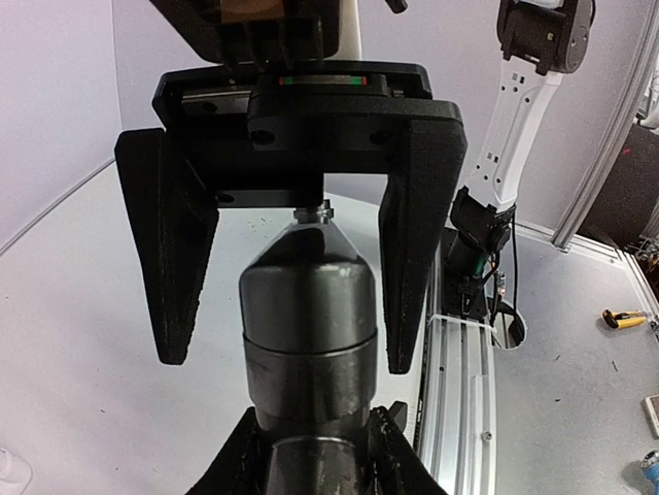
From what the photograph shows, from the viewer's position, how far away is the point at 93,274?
1.480 feet

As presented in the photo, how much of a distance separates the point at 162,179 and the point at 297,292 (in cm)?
7.0

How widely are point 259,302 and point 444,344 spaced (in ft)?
1.389

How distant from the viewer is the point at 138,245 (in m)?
0.103

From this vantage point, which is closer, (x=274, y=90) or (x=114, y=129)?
(x=274, y=90)

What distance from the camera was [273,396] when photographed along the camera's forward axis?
6.1 cm

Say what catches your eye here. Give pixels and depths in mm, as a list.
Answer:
- aluminium rail [462, 382]: 383 mm

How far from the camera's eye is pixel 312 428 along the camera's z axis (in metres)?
0.061

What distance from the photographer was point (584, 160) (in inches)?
20.90

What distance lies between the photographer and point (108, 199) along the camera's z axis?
597 millimetres

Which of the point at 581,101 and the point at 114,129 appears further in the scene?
the point at 114,129

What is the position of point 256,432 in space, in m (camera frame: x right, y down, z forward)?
(-0.016, 0.047, 0.076)

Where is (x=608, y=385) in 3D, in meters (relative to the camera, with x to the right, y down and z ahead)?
(0.436, 0.217, 0.376)

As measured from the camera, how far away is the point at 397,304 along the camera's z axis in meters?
0.103

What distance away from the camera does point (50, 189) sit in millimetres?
571

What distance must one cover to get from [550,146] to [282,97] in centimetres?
63.3

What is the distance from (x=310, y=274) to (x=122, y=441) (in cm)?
36.9

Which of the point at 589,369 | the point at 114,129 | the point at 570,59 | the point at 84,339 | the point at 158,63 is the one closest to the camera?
the point at 570,59
